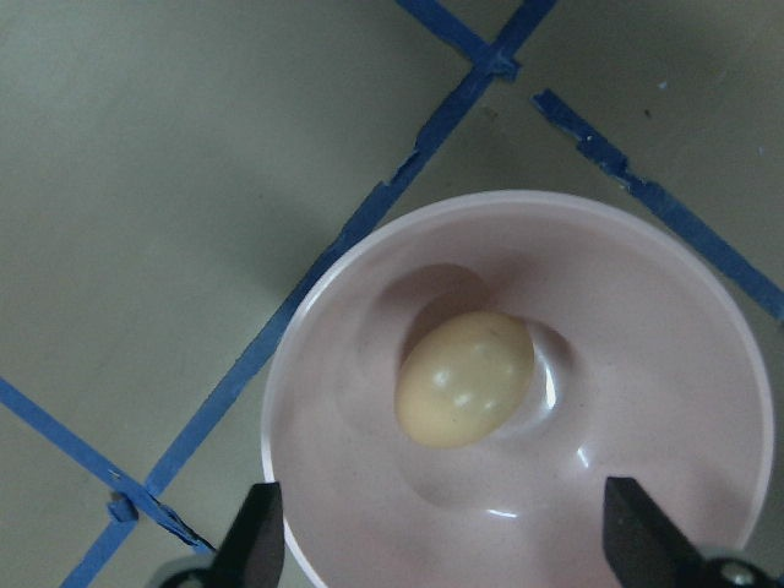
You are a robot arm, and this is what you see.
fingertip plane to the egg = 0.035 metres
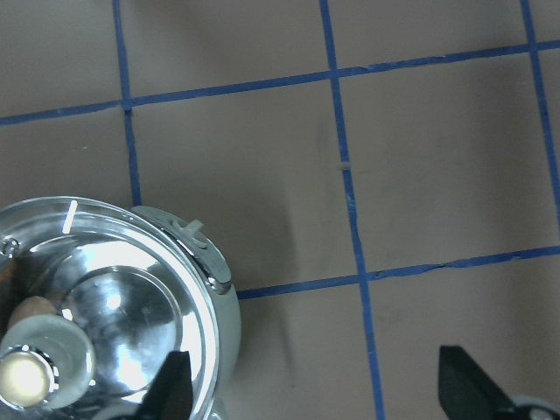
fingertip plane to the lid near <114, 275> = 0.251 metres
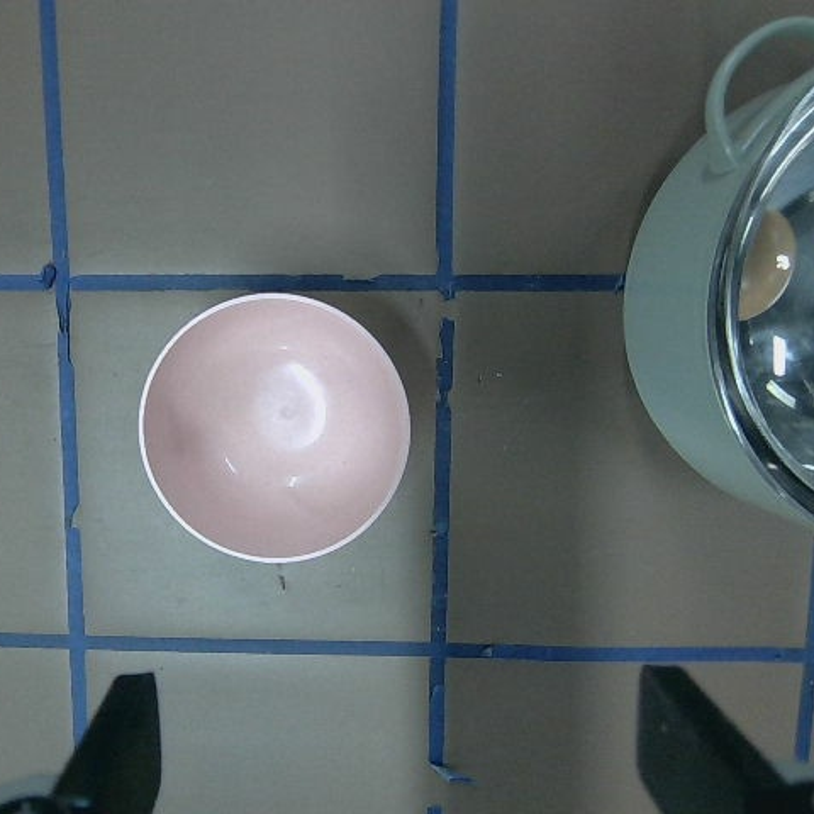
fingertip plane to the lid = 0.287 metres
